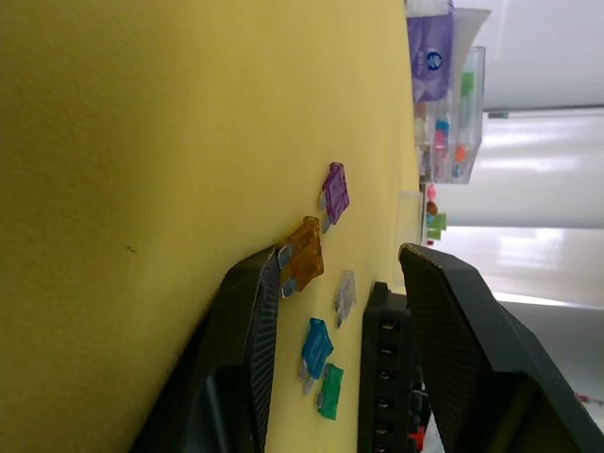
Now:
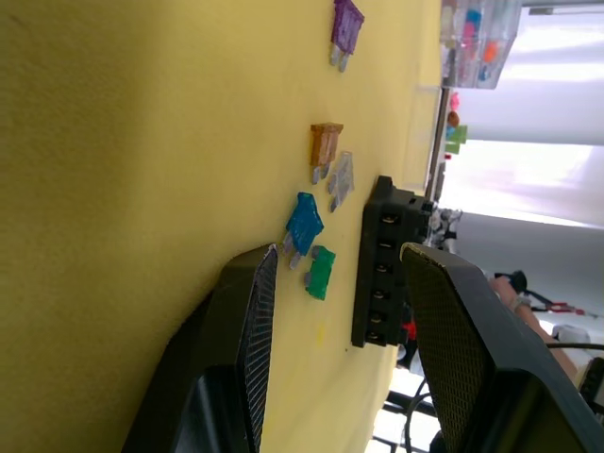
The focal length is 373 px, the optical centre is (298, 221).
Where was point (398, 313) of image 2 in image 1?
[404, 423]
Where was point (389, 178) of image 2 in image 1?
[384, 284]
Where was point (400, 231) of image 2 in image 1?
[400, 337]
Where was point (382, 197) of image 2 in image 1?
[380, 304]
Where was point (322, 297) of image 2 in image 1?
[333, 417]
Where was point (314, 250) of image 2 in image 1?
[325, 369]
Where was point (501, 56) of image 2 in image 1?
[470, 157]
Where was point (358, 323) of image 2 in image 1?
[363, 435]
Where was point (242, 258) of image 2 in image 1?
on the gripper
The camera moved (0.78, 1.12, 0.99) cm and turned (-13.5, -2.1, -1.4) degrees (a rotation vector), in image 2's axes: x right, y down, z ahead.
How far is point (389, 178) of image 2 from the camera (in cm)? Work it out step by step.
In image 1: (384, 284)
Lens distortion: small
Without the rotation = (384, 284) rotated by (13.5, 2.1, 1.4) degrees = (397, 198)
Shift in y = 198 - 178 = 20 px
Pixels from centre = 198 - 221 = -23 px
Depth = (focal length * move down - pixels from centre * move ahead) / shift = (373 * 1.12 - (-23) * 0.99) / 20 = (417.76 - (-22.77)) / 20 = 440.53 / 20 = 22.0 cm
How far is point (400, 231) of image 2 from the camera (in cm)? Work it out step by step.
In image 1: (400, 337)
Lens distortion: small
Without the rotation = (400, 337) rotated by (13.5, 2.1, 1.4) degrees = (408, 249)
Shift in y = 249 - 231 = 18 px
Pixels from centre = 249 - 221 = 28 px
Depth = (focal length * move down - pixels from centre * move ahead) / shift = (373 * 1.12 - 28 * 0.99) / 18 = (417.76 - 27.72) / 18 = 390.04 / 18 = 21.7 cm
